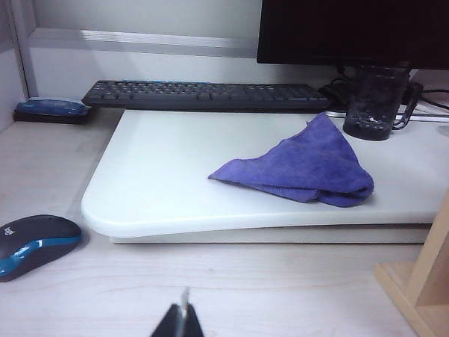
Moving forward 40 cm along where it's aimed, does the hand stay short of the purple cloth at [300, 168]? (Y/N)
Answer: N.
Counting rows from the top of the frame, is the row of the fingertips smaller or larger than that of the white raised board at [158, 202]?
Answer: The row number is larger for the fingertips.
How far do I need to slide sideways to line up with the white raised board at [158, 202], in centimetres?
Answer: For the white raised board at [158, 202]: 5.3 cm left.
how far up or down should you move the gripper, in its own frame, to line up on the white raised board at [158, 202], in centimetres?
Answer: The TCP, moving up or down in the gripper's own frame to center on the white raised board at [158, 202], needs to go 11.0 cm down.
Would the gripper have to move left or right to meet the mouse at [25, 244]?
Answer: My answer: left.
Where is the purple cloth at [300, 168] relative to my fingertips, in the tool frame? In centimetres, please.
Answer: The TCP reaches the purple cloth at [300, 168] after a tool-frame translation of 9.8 cm right, 8.8 cm down and 26.5 cm forward.
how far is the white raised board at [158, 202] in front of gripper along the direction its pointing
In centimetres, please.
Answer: About 23.0 cm along the axis.
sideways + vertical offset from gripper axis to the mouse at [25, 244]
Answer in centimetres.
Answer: In gripper coordinates, pointing the fingers straight at the mouse at [25, 244] calls for a shift of 17.1 cm left and 12.7 cm down.
